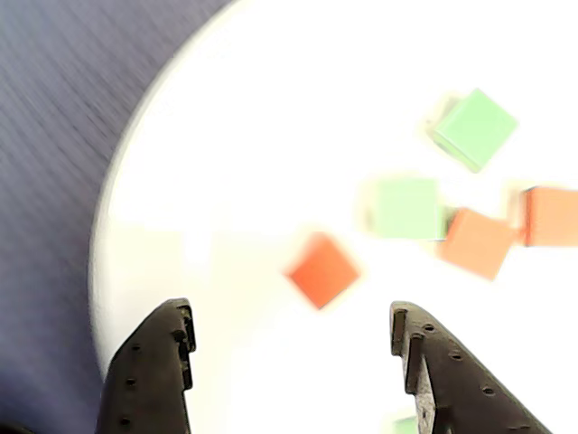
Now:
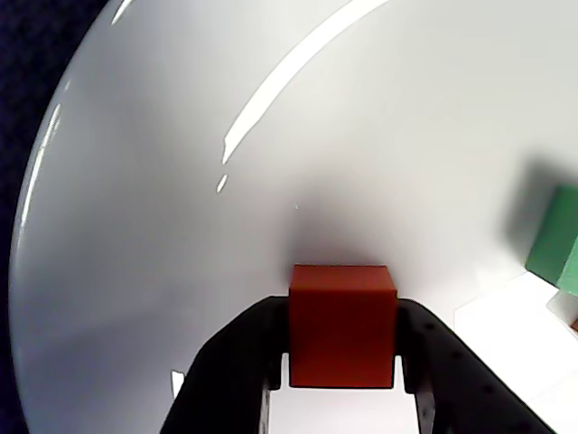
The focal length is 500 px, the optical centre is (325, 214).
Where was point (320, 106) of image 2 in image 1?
[238, 194]
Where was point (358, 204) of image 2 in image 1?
[275, 239]
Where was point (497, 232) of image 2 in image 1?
[359, 229]
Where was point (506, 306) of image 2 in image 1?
[384, 271]
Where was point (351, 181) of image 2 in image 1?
[267, 228]
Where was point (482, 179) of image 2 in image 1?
[339, 202]
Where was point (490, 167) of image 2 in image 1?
[342, 194]
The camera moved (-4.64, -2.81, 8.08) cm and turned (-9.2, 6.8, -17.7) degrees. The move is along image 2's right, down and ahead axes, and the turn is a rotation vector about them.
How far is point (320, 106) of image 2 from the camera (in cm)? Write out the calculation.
Same point in image 1: (238, 194)
Lens distortion: small
Corrected for the turn = (238, 194) rotated by (9.2, -6.8, 17.7) degrees = (197, 75)
Shift in x = 197 - 320 = -123 px
Pixels from centre = 197 - 325 = -128 px
Depth = (focal length * move right - pixels from centre * move ahead) / shift = (500 * (-4.64) - (-128) * 8.08) / (-123) = (-2320 - (-1034.24)) / (-123) = -1285.76 / (-123) = 10.5 cm
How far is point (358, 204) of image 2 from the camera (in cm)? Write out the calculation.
Same point in image 1: (275, 239)
Lens distortion: small
Corrected for the turn = (275, 239) rotated by (9.2, -6.8, 17.7) degrees = (221, 133)
Shift in x = 221 - 358 = -137 px
Pixels from centre = 221 - 325 = -104 px
Depth = (focal length * move right - pixels from centre * move ahead) / shift = (500 * (-4.64) - (-104) * 8.08) / (-137) = (-2320 - (-840.32)) / (-137) = -1479.68 / (-137) = 10.8 cm
